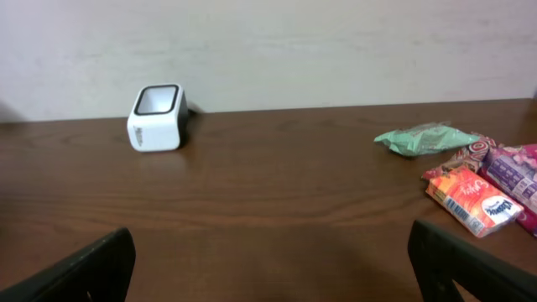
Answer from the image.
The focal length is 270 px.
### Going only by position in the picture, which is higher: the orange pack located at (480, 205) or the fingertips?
In the picture, the orange pack located at (480, 205) appears higher than the fingertips.

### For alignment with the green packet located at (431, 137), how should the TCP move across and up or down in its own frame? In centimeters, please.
It's 24.5 centimeters to the right and 8.0 centimeters down in the gripper's frame.

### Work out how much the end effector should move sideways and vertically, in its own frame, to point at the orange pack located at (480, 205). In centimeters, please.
The sideways and vertical offset from the gripper's axis to the orange pack located at (480, 205) is 23.0 centimeters to the right and 10.5 centimeters down.

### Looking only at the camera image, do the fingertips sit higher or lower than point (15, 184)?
In the camera image, the fingertips appear lower than point (15, 184).

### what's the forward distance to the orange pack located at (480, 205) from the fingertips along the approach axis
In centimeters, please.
17.0 centimeters in the pointing direction.

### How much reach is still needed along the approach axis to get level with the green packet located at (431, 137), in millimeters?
It's 305 millimeters.

